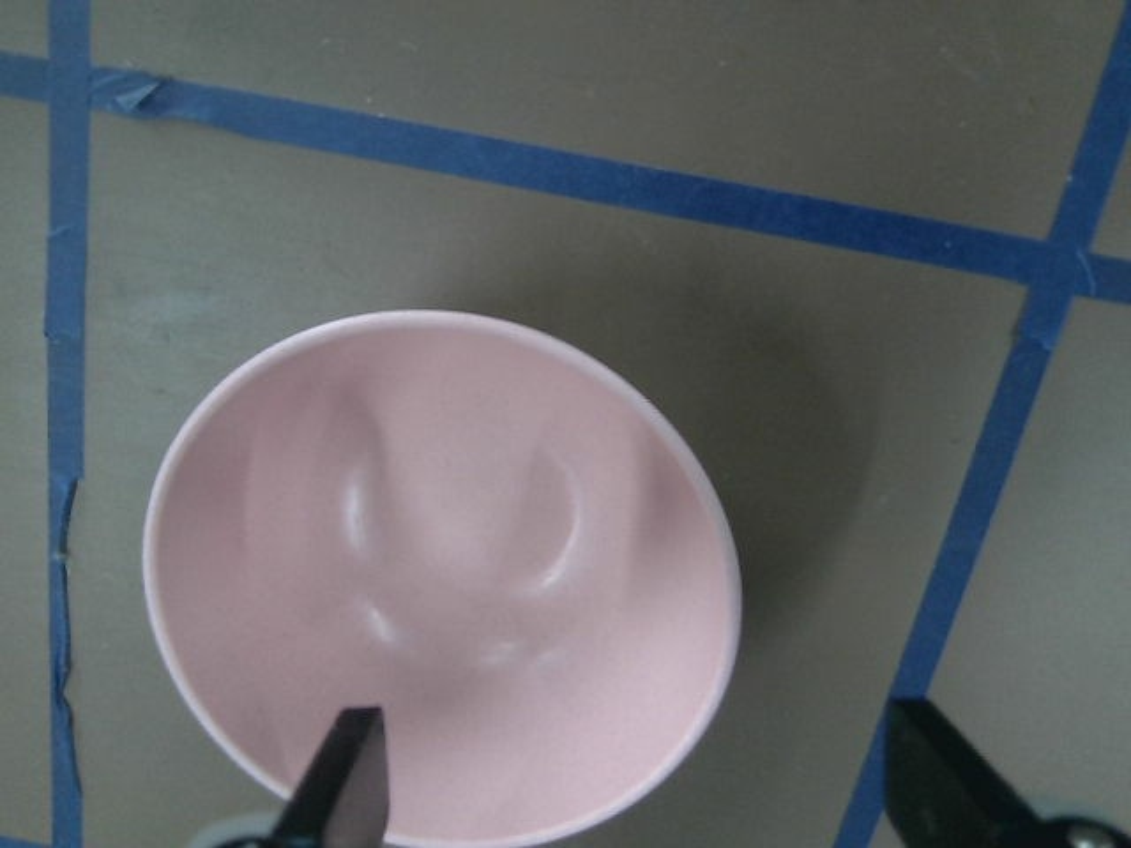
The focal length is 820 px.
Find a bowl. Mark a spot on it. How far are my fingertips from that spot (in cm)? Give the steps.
Where the fingertips would meet: at (630, 722), depth: about 16.0 cm
Bowl: at (426, 516), depth: about 21.6 cm
Forward = object depth - fingertip depth = 21.6 - 16.0 = 5.6 cm
Right of the fingertips: about -4.9 cm
Down from the fingertips: about -3.4 cm
Straight-line distance = sqrt(forward^2 + right^2 + down^2) = sqrt(5.6^2 + (-4.9)^2 + (-3.4)^2) = 8.2 cm
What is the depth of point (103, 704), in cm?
24.3
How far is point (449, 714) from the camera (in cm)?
20.6
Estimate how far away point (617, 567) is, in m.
0.203
